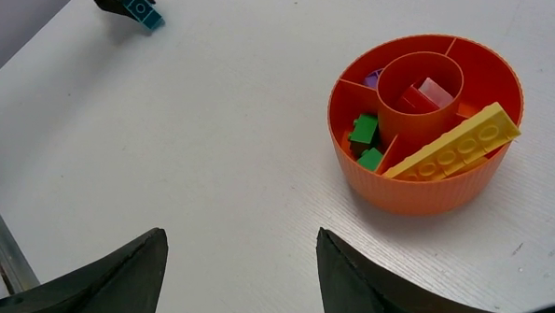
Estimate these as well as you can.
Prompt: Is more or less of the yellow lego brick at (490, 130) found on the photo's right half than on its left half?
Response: more

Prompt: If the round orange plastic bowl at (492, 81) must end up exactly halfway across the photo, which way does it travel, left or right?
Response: left

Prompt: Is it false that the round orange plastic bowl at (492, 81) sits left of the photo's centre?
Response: yes

